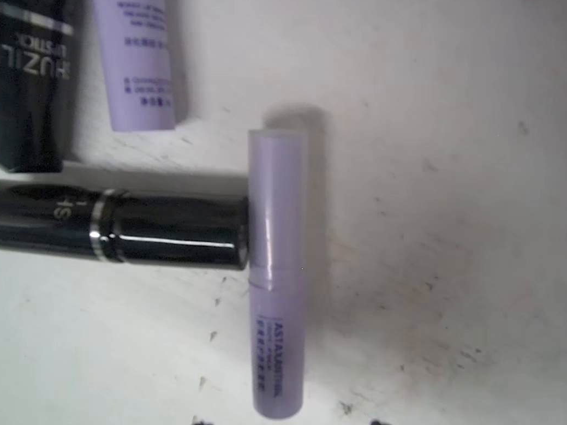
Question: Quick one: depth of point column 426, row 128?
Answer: Roughly 10 cm.

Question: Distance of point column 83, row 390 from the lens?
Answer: Roughly 14 cm.

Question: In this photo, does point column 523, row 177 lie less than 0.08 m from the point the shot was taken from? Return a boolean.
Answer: False

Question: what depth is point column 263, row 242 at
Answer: Roughly 10 cm.

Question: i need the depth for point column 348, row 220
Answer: Roughly 11 cm.

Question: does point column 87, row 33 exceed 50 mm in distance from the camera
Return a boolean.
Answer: True

